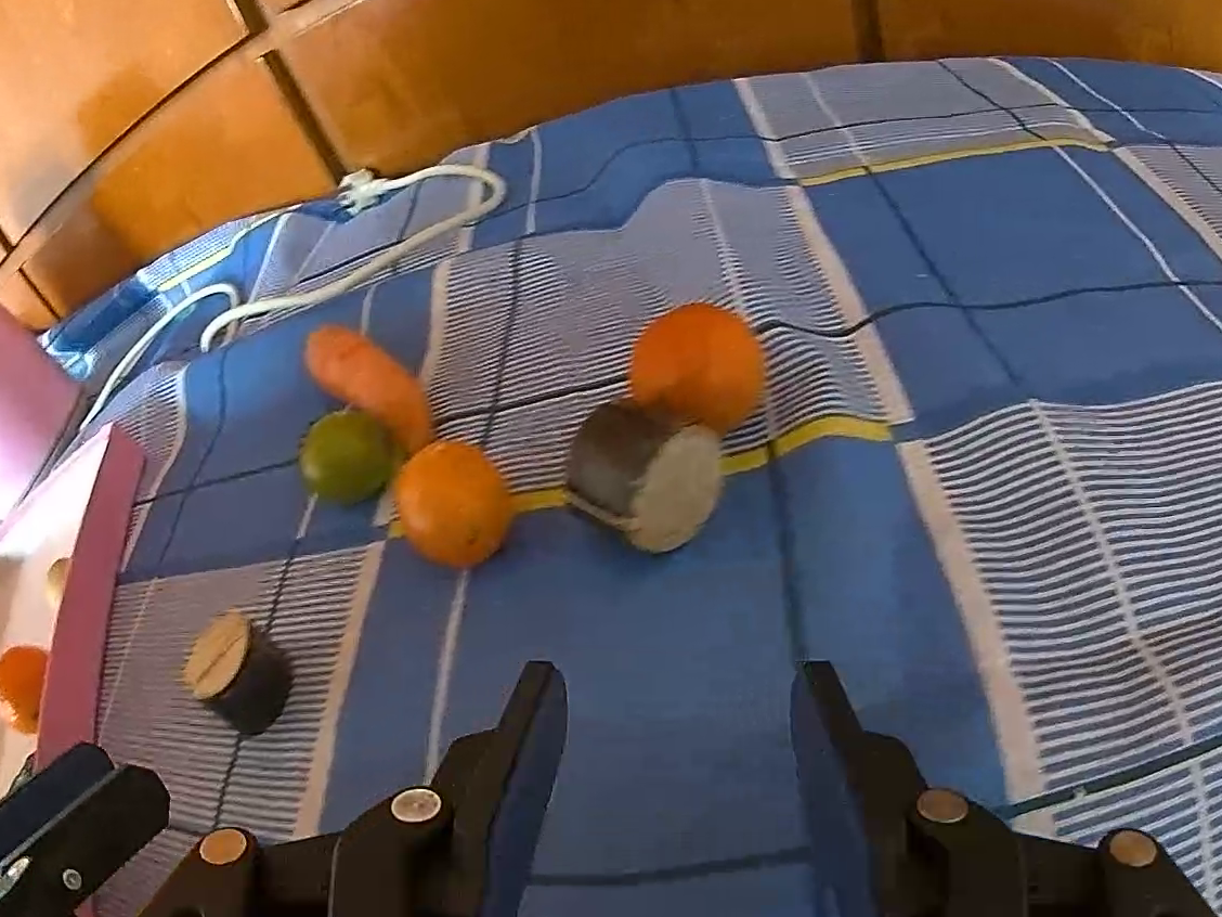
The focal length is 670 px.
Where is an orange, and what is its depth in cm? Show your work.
Position in the image: (700, 357)
Edge pixels: (638, 338), (762, 386)
Span in pixels = √((762 - 638)² + (386 - 338)²) = 133 px
True span ≈ 3.8 cm
Distance = focal length · true span / span in pixels = 670 · 3.8 / 133 = 19.1 cm
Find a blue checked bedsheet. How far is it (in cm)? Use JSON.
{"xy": [1145, 464], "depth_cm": 15.0}
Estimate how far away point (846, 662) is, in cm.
14.1
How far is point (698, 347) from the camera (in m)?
0.176
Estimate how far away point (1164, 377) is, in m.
0.165
